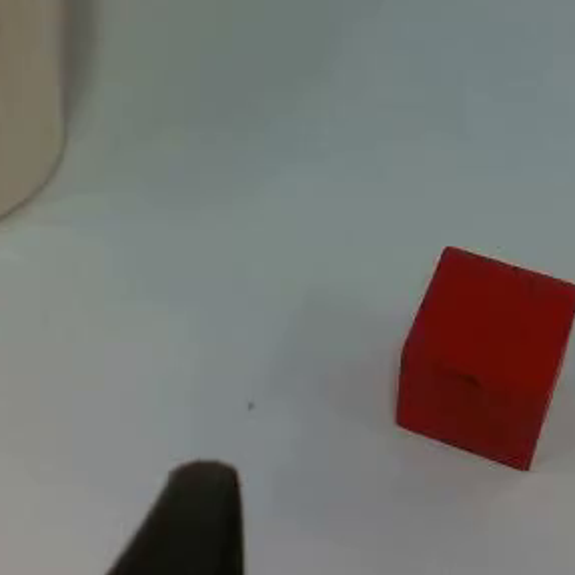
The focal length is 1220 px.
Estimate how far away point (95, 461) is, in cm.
42.5
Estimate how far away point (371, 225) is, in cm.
49.3
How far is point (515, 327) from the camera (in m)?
0.403
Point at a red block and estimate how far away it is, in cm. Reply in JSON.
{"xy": [487, 359], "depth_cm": 39.5}
